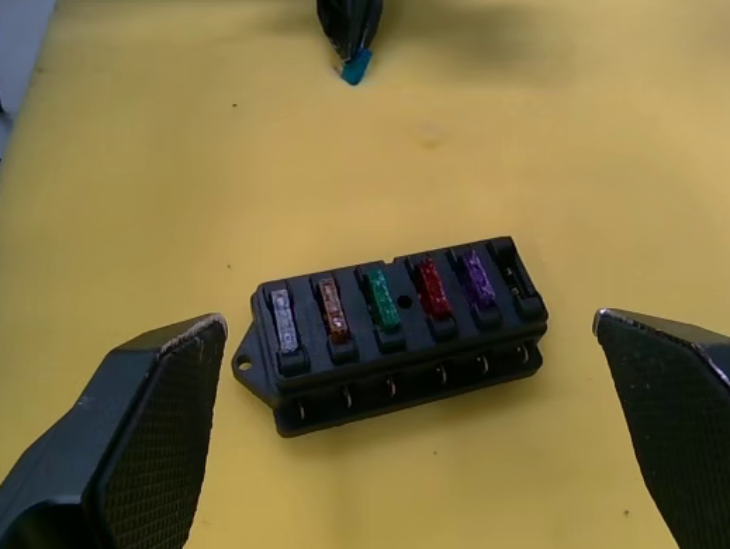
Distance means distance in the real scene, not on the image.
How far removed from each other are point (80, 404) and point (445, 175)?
200 mm

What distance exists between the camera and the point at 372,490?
0.171m

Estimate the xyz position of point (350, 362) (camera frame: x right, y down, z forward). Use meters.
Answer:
(-0.004, 0.026, 0.163)

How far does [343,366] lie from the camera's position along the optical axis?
16.2 cm

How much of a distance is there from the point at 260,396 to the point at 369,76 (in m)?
0.172

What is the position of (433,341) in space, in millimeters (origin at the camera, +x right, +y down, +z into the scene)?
(21, 21, 169)

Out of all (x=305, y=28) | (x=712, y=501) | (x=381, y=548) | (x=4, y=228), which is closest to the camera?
(x=712, y=501)

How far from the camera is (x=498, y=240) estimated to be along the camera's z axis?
0.190 metres

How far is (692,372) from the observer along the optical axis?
74 millimetres

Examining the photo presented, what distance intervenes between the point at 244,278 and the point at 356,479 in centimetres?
8.5

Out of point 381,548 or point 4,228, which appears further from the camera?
point 4,228

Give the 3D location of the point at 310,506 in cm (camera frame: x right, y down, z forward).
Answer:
(-1.7, 7.1, 16.6)

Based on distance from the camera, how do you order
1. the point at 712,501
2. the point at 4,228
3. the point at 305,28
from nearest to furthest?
the point at 712,501 → the point at 4,228 → the point at 305,28

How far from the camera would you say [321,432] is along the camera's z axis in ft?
0.590

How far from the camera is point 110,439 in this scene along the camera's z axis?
6.0 cm

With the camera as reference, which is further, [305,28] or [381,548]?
[305,28]

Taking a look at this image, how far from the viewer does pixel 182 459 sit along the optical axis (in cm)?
7.8

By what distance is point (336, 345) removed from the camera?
163 millimetres

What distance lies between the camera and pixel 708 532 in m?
0.072

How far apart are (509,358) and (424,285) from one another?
41 millimetres

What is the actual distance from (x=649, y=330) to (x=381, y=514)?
0.110 meters

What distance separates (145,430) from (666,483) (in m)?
0.075

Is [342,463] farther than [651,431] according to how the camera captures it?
Yes
